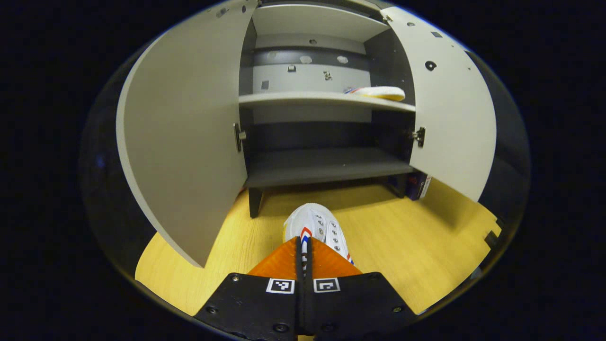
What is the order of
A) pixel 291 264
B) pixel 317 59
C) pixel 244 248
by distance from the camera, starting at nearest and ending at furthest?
pixel 291 264 → pixel 244 248 → pixel 317 59

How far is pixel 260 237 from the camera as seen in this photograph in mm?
325

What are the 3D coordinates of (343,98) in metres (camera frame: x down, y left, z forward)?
(-0.185, -0.093, 0.294)

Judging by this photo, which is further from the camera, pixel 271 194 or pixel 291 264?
pixel 271 194

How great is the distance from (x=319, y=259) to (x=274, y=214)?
1.090 ft

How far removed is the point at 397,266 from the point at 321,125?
57.2 cm

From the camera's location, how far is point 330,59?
442mm

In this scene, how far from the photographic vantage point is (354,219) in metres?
0.370

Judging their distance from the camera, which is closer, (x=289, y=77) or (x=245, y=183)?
(x=245, y=183)

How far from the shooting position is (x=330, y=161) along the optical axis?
17.44 inches

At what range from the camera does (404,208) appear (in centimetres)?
39.1

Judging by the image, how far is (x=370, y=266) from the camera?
0.230 metres

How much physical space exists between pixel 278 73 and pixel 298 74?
7.6cm

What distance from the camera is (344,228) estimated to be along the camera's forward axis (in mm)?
344

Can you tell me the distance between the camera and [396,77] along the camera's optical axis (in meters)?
0.354

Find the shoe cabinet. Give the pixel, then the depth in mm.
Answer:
[326, 165], 414 mm

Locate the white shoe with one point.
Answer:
(316, 228)

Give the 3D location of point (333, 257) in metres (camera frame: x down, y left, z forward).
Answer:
(0.067, -0.021, 0.086)

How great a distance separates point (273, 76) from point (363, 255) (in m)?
0.670
